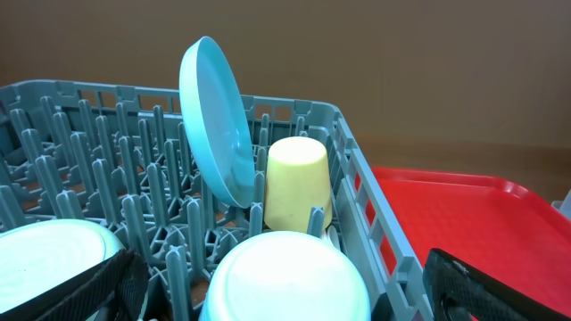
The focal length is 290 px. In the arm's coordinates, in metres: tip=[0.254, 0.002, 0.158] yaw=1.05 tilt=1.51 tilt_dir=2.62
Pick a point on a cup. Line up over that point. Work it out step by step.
Cup: at (298, 185)
Going straight down, the gripper lands: below the image
Gap right in the image ≈ 0.020 m
Gap up in the image ≈ 0.159 m
Image right, in the arm's axes = (cos(yaw), sin(yaw)) = (cos(1.05), sin(1.05)) = (0.498, 0.867)
Image up, in the arm's axes = (-sin(yaw), cos(yaw)) = (-0.867, 0.498)
Move = gap right × image right + gap up × image up = 0.020 × (0.498, 0.867) + 0.159 × (-0.867, 0.498) = (-0.128, 0.097) m
Goal = tip + move = (0.254, 0.002) + (-0.128, 0.097) = (0.126, 0.099) m
Distance to move = √((-0.128)² + 0.097²) = 0.161 m
Lined up before moving (within 0.02 m)? 0.161 ≥ 0.02, so no
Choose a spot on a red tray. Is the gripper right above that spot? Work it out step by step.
Red tray: at (475, 215)
Going straight down, the gripper lands: below the image
Gap right in the image ≈ 0.287 m
Gap up in the image ≈ 0.253 m
Image right, in the arm's axes = (cos(yaw), sin(yaw)) = (cos(1.05), sin(1.05)) = (0.498, 0.867)
Image up, in the arm's axes = (-sin(yaw), cos(yaw)) = (-0.867, 0.498)
Move = gap right × image right + gap up × image up = 0.287 × (0.498, 0.867) + 0.253 × (-0.867, 0.498) = (-0.076, 0.375) m
Goal = tip + move = (0.254, 0.002) + (-0.076, 0.375) = (0.178, 0.377) m
Distance to move = √((-0.076)² + 0.375²) = 0.383 m
Lined up (within 0.02 m)? 0.383 ≥ 0.02, so no
